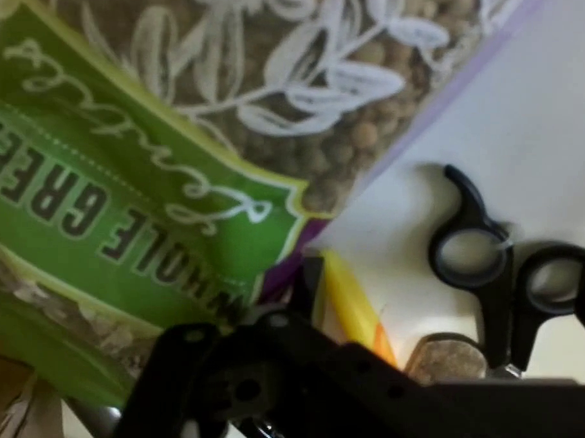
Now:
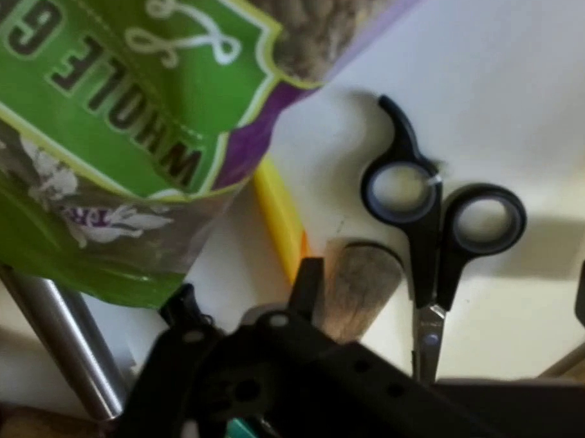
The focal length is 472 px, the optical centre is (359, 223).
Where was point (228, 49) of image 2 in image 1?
[260, 210]
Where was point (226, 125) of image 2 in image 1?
[264, 267]
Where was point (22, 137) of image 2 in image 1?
[80, 306]
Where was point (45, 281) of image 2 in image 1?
[109, 408]
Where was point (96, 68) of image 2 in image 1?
[141, 234]
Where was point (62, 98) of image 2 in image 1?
[113, 266]
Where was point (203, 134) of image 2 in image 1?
[244, 281]
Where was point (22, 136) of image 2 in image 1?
[80, 305]
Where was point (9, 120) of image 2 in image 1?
[68, 293]
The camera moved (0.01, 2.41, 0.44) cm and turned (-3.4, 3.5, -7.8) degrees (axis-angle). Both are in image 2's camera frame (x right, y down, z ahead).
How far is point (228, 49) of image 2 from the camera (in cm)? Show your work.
In image 1: (260, 210)
Lens distortion: small
Without the rotation = (260, 210) rotated by (3.4, -3.5, 7.8) degrees = (234, 166)
Shift in y = 166 - 49 = 117 px
Pixels from centre = 166 - 223 = -57 px
Depth = (focal length × move down - pixels from centre × move ahead) / shift = (472 × 2.41 - (-57) × 0.44) / 117 = (1137.52 - (-25.08)) / 117 = 1162.6 / 117 = 9.9 cm
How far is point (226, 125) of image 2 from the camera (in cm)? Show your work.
In image 1: (264, 267)
Lens distortion: small
Without the rotation = (264, 267) rotated by (3.4, -3.5, 7.8) degrees = (231, 224)
Shift in y = 224 - 125 = 99 px
Pixels from centre = 224 - 223 = 1 px
Depth = (focal length × move down - pixels from centre × move ahead) / shift = (472 × 2.41 - 1 × 0.44) / 99 = (1137.52 - 0.44) / 99 = 1137.08 / 99 = 11.5 cm
